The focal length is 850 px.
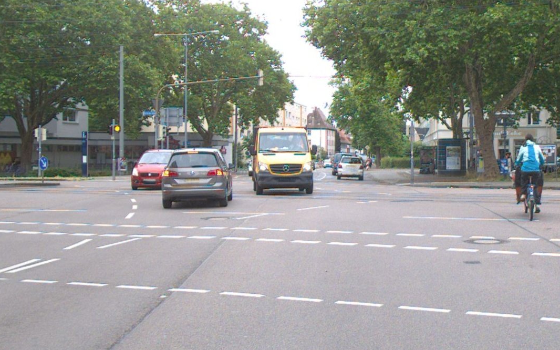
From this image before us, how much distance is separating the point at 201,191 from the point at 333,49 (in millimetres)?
26071

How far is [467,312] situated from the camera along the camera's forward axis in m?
8.23

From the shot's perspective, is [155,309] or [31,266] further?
[31,266]

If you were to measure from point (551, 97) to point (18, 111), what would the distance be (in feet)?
143

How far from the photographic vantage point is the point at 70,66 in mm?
65261

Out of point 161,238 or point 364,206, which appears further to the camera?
point 364,206

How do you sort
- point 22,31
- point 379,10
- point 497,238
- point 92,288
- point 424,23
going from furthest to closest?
point 22,31 → point 379,10 → point 424,23 → point 497,238 → point 92,288

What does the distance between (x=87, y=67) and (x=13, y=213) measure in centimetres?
4246

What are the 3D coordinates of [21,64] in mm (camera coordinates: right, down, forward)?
(-19211, -7932, 65995)

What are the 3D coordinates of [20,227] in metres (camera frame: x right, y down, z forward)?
(-5.54, 1.07, 19.01)

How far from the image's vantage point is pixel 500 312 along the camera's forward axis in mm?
8194

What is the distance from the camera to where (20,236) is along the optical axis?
1721cm

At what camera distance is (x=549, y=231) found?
15462 millimetres

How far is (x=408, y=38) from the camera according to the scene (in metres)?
44.1

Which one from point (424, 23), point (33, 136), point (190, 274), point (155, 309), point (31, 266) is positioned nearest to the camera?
point (155, 309)

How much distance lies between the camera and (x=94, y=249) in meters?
14.6

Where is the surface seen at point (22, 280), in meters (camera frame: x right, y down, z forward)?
(-3.19, 1.25, 11.04)

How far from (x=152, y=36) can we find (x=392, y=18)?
29817mm

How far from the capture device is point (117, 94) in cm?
6625

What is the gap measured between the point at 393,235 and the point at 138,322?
800 centimetres

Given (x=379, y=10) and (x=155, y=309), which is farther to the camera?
(x=379, y=10)

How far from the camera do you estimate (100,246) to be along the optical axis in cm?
1504

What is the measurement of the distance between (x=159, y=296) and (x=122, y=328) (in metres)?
1.68
